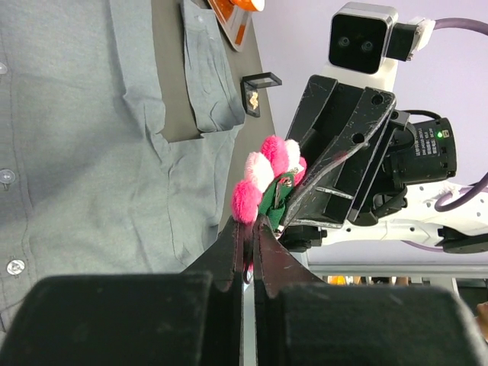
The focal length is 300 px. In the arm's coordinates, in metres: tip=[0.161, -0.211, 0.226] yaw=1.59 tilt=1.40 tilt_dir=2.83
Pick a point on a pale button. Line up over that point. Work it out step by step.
Pale button: at (16, 266)
Where the gripper would land: (25, 244)
Offset right in the picture ≈ 0.000 m
Offset up in the picture ≈ -0.017 m
Picture right, in the arm's axes = (cos(yaw), sin(yaw)) = (cos(1.59), sin(1.59)) = (-0.019, 1.000)
Picture up, in the arm's axes = (-sin(yaw), cos(yaw)) = (-1.000, -0.019)
Move = offset right · picture right + offset up · picture up = 0.000 · (-0.019, 1.000) + (-0.017) · (-1.000, -0.019) = (0.017, 0.000) m
Goal = tip + move = (0.161, -0.211) + (0.017, 0.000) = (0.178, -0.211) m
Length of the move = √(0.017² + 0.000²) = 0.017 m
Lined up before the move (within 0.02 m)? 0.017 < 0.02, so yes
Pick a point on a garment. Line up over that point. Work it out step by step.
Garment: at (104, 197)
Where the gripper would land: (25, 244)
Offset right in the picture ≈ 0.059 m
Offset up in the picture ≈ 0.055 m
Picture right, in the arm's axes = (cos(yaw), sin(yaw)) = (cos(1.59), sin(1.59)) = (-0.019, 1.000)
Picture up, in the arm's axes = (-sin(yaw), cos(yaw)) = (-1.000, -0.019)
Move = offset right · picture right + offset up · picture up = 0.059 · (-0.019, 1.000) + 0.055 · (-1.000, -0.019) = (-0.056, 0.058) m
Goal = tip + move = (0.161, -0.211) + (-0.056, 0.058) = (0.105, -0.153) m
Length of the move = √((-0.056)² + 0.058²) = 0.081 m
Lined up before the move (within 0.02 m)? 0.081 ≥ 0.02, so no
